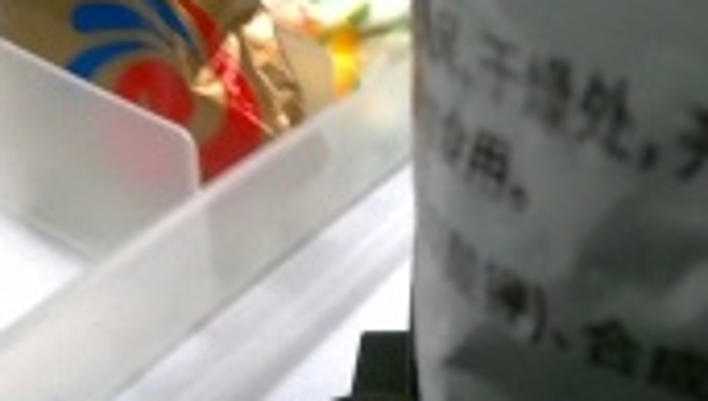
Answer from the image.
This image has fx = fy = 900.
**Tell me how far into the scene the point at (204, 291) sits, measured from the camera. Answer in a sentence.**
From the viewpoint of this photo, the point at (204, 291) is 0.240 m away.

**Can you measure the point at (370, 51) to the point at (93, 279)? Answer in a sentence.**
Taking depth into account, the point at (370, 51) and the point at (93, 279) are 0.131 m apart.

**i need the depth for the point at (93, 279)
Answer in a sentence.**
The point at (93, 279) sits 0.193 m from the camera.

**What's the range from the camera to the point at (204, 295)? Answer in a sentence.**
The camera is separated from the point at (204, 295) by 0.241 m.

